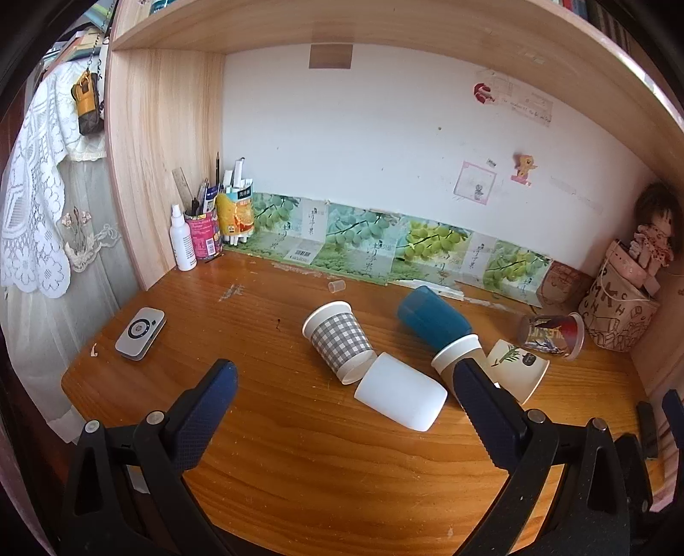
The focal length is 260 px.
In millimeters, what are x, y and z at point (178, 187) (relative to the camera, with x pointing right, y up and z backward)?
(-317, 189, -409)

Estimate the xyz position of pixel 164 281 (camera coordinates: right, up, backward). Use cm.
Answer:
(-34.6, 0.9, -42.6)

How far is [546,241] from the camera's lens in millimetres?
437

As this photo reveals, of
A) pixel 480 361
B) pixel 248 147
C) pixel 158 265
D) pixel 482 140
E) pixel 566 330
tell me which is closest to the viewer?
pixel 480 361

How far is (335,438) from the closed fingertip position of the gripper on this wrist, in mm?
176

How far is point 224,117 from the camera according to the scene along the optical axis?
45.6cm

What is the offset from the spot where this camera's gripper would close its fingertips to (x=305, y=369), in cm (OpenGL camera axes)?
(-4.7, -7.1, -19.0)

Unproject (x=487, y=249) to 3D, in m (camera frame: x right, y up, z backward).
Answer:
(0.306, 0.077, -0.491)

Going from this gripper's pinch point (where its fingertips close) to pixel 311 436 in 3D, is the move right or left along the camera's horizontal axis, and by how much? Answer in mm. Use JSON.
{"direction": "left", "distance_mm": 33}

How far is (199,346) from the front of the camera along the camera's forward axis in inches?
12.76

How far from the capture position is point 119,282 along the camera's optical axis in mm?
397

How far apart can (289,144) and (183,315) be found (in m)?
0.381

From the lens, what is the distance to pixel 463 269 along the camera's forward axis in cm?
53.5

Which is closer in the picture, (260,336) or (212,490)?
(212,490)

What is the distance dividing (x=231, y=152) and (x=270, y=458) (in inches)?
23.12

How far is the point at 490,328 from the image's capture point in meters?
0.411

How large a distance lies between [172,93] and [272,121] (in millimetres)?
220

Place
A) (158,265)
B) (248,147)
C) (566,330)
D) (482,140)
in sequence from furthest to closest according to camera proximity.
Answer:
(248,147) → (158,265) → (482,140) → (566,330)

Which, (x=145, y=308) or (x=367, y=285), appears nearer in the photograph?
(x=145, y=308)

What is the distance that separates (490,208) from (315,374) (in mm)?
438

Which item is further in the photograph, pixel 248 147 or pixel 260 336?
pixel 248 147

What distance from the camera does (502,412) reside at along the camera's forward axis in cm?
6.6

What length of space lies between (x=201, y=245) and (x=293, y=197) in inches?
8.64

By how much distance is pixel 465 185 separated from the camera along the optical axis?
435mm

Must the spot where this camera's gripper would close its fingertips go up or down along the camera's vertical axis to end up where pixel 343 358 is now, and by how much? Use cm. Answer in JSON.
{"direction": "down", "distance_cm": 4.5}

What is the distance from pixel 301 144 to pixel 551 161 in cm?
50.4

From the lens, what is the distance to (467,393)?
0.300 ft
